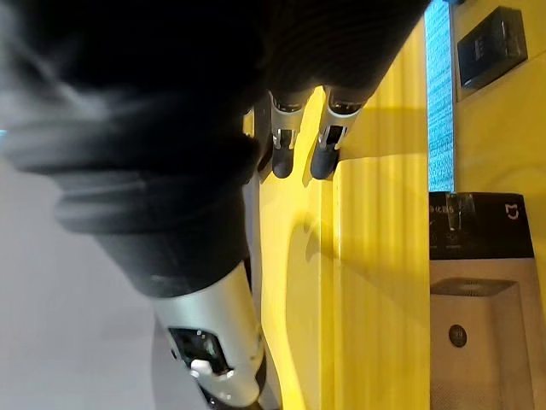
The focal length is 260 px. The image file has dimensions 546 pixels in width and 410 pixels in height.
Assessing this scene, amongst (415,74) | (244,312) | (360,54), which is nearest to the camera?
(360,54)

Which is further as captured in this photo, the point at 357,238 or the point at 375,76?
the point at 357,238

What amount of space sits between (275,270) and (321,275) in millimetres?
119

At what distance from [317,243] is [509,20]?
588 mm

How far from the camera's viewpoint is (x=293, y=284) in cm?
18.6

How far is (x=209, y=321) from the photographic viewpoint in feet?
0.274

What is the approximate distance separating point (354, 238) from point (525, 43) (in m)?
0.559

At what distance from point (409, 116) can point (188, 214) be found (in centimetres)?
11.9

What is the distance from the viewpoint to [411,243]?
12.8cm

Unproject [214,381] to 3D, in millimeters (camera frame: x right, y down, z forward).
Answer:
(-19, 61, 95)

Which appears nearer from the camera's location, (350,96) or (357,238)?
(350,96)

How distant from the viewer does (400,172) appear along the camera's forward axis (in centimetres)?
12.7

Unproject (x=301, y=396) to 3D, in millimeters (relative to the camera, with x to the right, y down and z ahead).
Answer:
(23, 120, 171)

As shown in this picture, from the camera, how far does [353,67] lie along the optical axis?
7.1 centimetres

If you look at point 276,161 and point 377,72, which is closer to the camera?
point 377,72

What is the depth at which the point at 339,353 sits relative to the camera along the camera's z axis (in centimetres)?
12.8

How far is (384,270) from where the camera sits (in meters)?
0.127

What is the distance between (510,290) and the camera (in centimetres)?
42.5

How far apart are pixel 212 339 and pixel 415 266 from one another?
10.1 cm

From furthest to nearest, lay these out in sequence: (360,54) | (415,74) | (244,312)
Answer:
(415,74) → (244,312) → (360,54)

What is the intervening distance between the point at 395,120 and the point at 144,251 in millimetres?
124

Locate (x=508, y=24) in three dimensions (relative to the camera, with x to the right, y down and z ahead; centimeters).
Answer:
(41.2, -32.5, 42.2)

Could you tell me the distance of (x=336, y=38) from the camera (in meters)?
0.060
